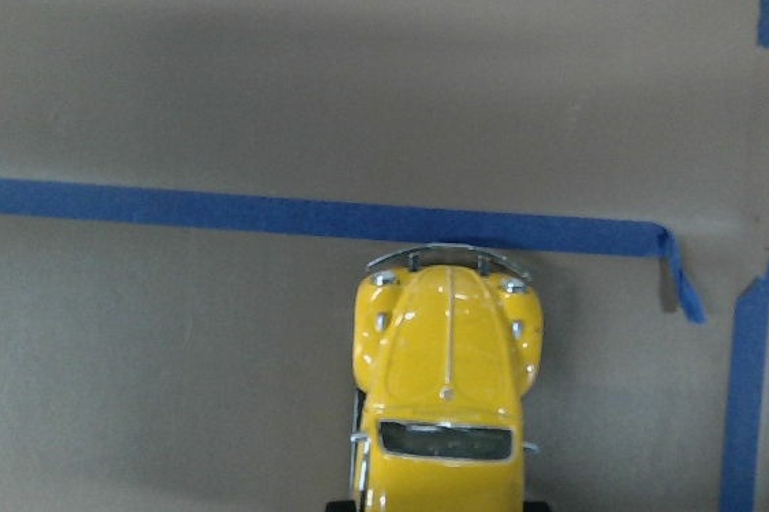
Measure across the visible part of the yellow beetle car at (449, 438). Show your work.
True size ~ 4.0 cm
Edges: (351, 437), (522, 440)
Apparent size = sqrt((522 - 351)**2 + (440 - 437)**2) = 171 px
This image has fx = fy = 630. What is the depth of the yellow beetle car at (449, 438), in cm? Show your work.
Depth = focal length * true size / apparent size = 630 * 4.0 / 171 = 14.7 cm
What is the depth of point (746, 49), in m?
0.180
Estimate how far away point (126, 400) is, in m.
0.183
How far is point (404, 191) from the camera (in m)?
0.181
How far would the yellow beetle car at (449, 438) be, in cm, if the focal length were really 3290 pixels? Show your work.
Depth = focal length * true size / apparent size = 3290 * 4.0 / 171 = 77.0 cm
